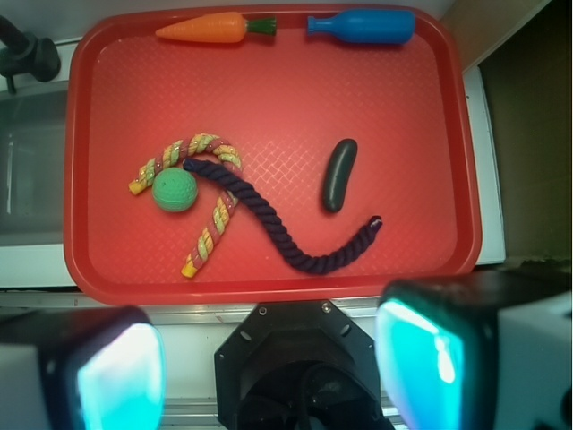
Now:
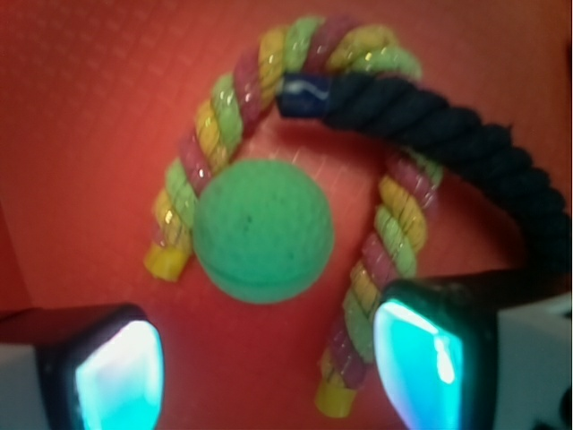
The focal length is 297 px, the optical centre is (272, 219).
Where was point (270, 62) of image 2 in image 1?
[195, 143]
